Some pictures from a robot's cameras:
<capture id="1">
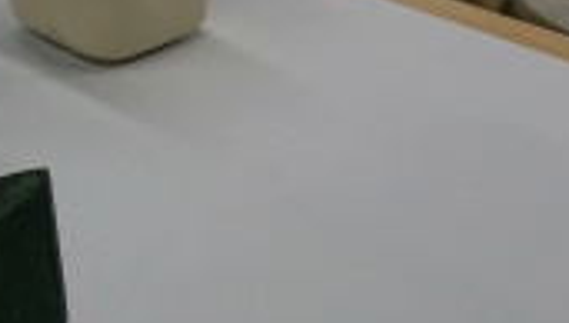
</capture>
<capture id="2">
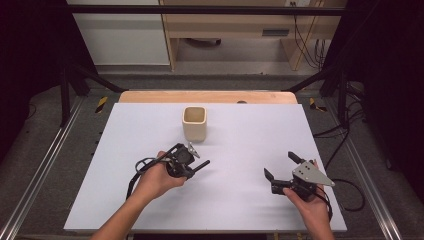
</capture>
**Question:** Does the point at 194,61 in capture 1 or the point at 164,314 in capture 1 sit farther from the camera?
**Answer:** The point at 194,61 in capture 1 is further.

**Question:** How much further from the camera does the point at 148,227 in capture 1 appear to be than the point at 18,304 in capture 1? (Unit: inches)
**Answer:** Estimated 6.8 in.

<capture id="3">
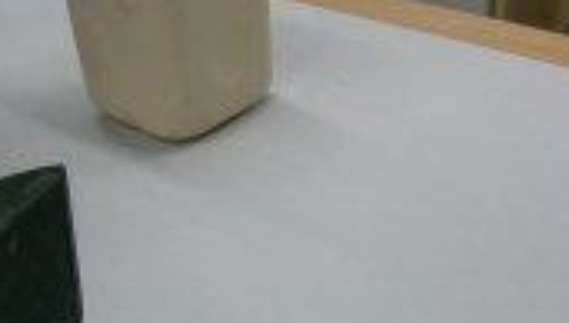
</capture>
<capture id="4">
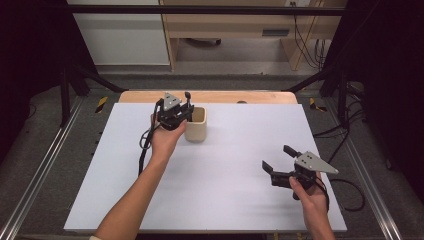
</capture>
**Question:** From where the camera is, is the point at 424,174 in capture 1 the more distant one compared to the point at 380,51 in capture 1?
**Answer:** nope

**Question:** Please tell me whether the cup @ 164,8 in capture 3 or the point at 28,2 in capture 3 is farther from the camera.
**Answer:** Probably the point at 28,2 in capture 3.

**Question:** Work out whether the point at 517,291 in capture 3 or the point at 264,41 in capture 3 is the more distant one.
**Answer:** The point at 264,41 in capture 3, I'd say.

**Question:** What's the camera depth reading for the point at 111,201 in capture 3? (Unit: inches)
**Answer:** About 12.9 in from the camera.

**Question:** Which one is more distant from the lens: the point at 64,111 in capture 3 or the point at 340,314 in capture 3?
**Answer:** My answer is the point at 64,111 in capture 3.

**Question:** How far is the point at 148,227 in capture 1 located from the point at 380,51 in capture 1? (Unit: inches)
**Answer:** 7.6 in or so.

